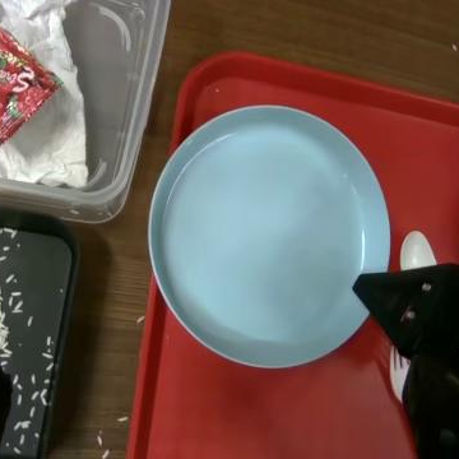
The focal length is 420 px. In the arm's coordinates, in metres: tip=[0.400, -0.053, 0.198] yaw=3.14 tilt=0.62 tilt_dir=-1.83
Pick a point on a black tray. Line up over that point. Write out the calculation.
Black tray: pixel (41, 262)
Where the gripper would land: (154, 318)
Gap right in the picture ~ -0.078 m
Gap up in the picture ~ 0.038 m
Picture right, in the arm's axes = (cos(yaw), sin(yaw)) = (cos(3.14), sin(3.14)) = (-1.000, 0.002)
Picture up, in the arm's axes = (-sin(yaw), cos(yaw)) = (-0.002, -1.000)
Move = gap right * picture right + gap up * picture up = -0.078 * (-1.000, 0.002) + 0.038 * (-0.002, -1.000) = (0.078, -0.038) m
Goal = tip + move = (0.400, -0.053) + (0.078, -0.038) = (0.478, -0.091) m
Length of the move = sqrt(0.078**2 + (-0.038)**2) = 0.087 m
Lined up to begin with (within 0.02 m)? 0.087 >= 0.02, so no
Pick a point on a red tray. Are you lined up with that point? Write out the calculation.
Red tray: pixel (225, 409)
Where the gripper would land: (154, 318)
Gap right in the picture ~ 0.053 m
Gap up in the picture ~ -0.065 m
Picture right, in the arm's axes = (cos(yaw), sin(yaw)) = (cos(3.14), sin(3.14)) = (-1.000, 0.002)
Picture up, in the arm's axes = (-sin(yaw), cos(yaw)) = (-0.002, -1.000)
Move = gap right * picture right + gap up * picture up = 0.053 * (-1.000, 0.002) + (-0.065) * (-0.002, -1.000) = (-0.053, 0.065) m
Goal = tip + move = (0.400, -0.053) + (-0.053, 0.065) = (0.347, 0.012) m
Length of the move = sqrt((-0.053)**2 + 0.065**2) = 0.084 m
Lined up (within 0.02 m)? 0.084 >= 0.02, so no
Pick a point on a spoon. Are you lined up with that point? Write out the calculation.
Spoon: pixel (417, 256)
Where the gripper would land: (154, 318)
Gap right in the picture ~ 0.206 m
Gap up in the picture ~ 0.047 m
Picture right, in the arm's axes = (cos(yaw), sin(yaw)) = (cos(3.14), sin(3.14)) = (-1.000, 0.002)
Picture up, in the arm's axes = (-sin(yaw), cos(yaw)) = (-0.002, -1.000)
Move = gap right * picture right + gap up * picture up = 0.206 * (-1.000, 0.002) + 0.047 * (-0.002, -1.000) = (-0.206, -0.047) m
Goal = tip + move = (0.400, -0.053) + (-0.206, -0.047) = (0.194, -0.100) m
Length of the move = sqrt((-0.206)**2 + (-0.047)**2) = 0.211 m
Lined up (within 0.02 m)? 0.211 >= 0.02, so no
